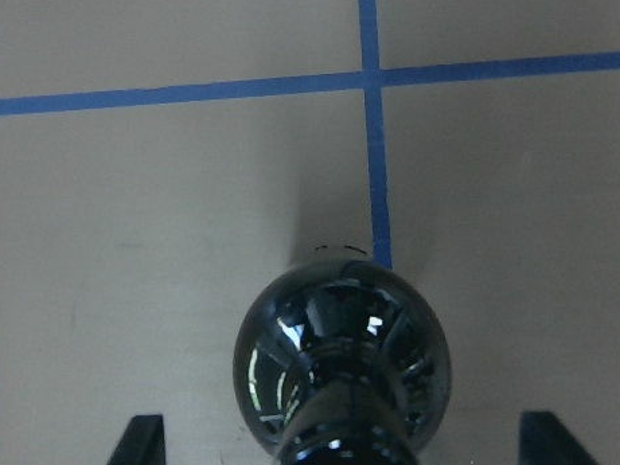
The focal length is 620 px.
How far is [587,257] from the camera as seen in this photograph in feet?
1.168

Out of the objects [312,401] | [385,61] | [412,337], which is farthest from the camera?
[385,61]

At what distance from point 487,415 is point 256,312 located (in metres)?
0.205

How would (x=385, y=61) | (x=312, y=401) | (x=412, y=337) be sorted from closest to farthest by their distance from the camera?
(x=312, y=401) → (x=412, y=337) → (x=385, y=61)

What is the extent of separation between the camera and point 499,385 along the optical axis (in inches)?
14.18

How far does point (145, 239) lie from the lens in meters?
0.361

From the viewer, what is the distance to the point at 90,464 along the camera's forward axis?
14.45 inches

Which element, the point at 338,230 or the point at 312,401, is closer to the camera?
the point at 312,401

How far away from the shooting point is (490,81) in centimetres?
35.3

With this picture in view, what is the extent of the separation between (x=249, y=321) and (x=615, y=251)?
240mm

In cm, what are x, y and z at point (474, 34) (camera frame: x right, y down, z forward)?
(9.3, -11.3, 35.1)

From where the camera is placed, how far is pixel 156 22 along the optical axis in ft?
1.164

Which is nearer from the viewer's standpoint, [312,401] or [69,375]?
[312,401]

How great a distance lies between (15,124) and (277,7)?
0.168 metres

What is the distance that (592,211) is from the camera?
1.164 feet

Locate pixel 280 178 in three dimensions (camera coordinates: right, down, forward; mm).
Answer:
(-17, -31, 357)

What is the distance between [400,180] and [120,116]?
166 mm

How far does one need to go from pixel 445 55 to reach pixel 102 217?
219mm

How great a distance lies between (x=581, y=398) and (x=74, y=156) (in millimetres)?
322

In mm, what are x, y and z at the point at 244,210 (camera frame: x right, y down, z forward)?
(-38, -13, 358)

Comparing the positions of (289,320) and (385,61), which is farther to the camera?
(385,61)

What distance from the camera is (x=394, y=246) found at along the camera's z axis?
0.358 m

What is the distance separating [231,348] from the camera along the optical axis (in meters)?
0.362
